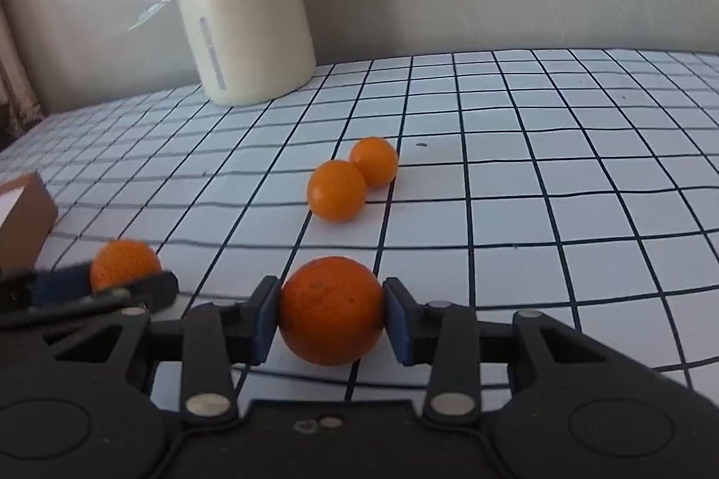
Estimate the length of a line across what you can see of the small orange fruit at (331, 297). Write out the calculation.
Actual size ~ 3.6 cm
Edges: (331, 256), (331, 365)
Size in pixels = 365 - 256 = 109 px
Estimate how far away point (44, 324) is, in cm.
11.2
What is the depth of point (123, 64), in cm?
60.4
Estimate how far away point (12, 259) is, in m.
0.234
